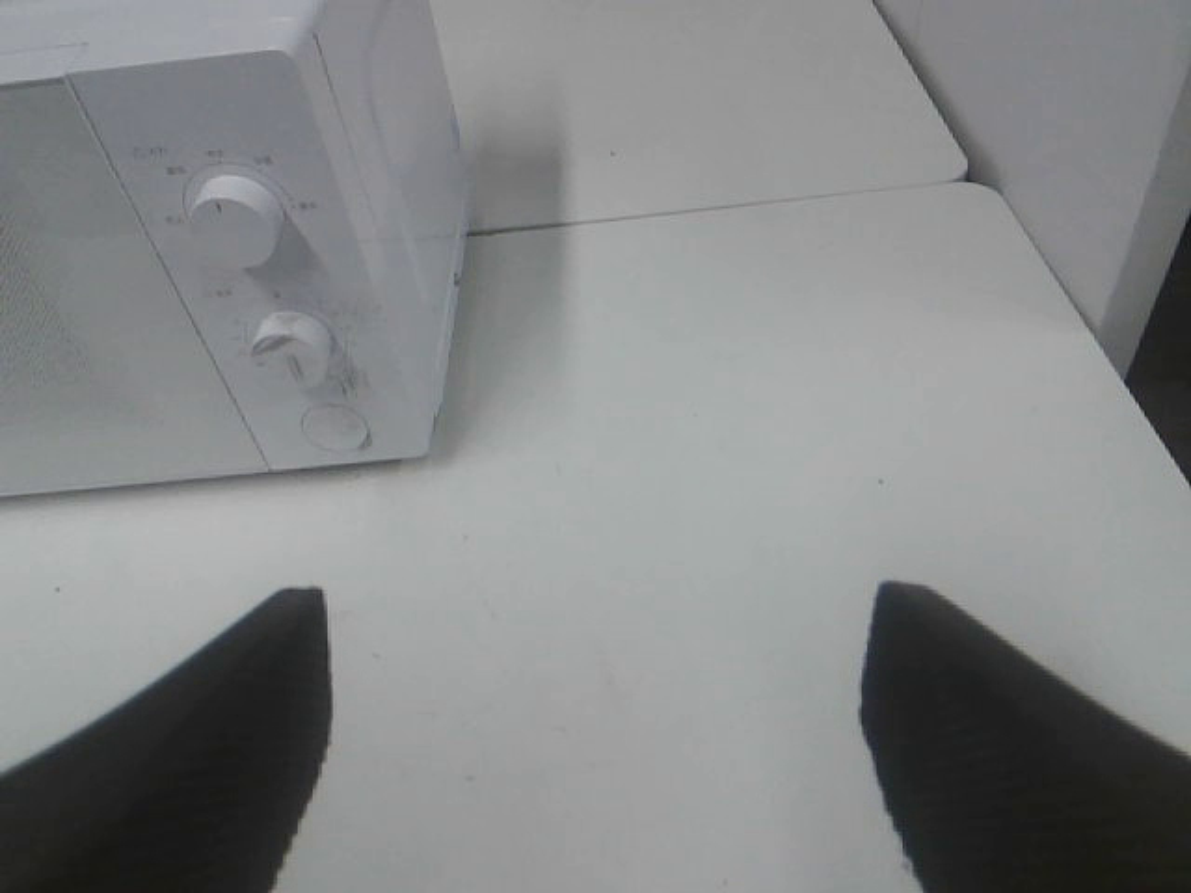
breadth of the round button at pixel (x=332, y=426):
0.035m
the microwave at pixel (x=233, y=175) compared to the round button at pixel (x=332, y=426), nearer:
the microwave
